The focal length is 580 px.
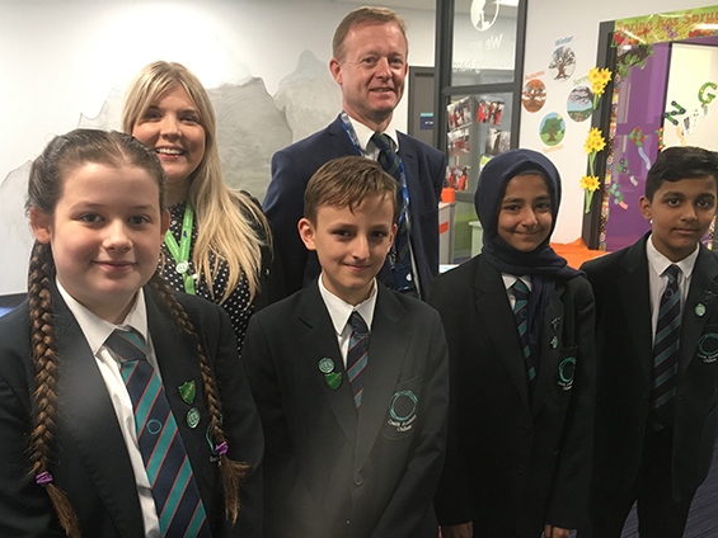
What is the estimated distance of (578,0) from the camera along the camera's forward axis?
416 cm

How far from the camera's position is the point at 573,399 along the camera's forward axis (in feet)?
5.17

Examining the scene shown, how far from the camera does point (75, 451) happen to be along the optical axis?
2.99 ft

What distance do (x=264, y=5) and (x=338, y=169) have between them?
5655 mm

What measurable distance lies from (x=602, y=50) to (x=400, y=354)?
3554 millimetres

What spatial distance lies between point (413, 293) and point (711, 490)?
2.04 m

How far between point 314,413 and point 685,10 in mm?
3618

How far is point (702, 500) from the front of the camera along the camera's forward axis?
271 cm

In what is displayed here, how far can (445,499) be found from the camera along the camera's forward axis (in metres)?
1.54

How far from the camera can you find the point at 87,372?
948 mm

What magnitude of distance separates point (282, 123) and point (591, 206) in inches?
145

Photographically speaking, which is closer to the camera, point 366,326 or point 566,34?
point 366,326

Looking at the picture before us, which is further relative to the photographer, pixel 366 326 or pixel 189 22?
pixel 189 22

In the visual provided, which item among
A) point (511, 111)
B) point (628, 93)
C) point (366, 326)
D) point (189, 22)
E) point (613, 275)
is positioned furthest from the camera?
point (189, 22)

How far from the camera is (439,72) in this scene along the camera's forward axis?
214 inches

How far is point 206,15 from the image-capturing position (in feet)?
19.7

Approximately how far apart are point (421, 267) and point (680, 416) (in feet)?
2.77

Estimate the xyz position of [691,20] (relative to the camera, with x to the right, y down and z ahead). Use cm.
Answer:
(199, -149, 355)

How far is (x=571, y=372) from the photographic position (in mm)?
1531

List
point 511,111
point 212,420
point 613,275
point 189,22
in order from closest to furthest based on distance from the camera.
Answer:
point 212,420
point 613,275
point 511,111
point 189,22

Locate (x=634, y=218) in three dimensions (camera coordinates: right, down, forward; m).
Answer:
(1.90, -0.35, 4.07)

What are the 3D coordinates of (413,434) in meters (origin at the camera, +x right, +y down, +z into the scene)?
(0.12, 0.37, 1.32)

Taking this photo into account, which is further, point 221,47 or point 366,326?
point 221,47
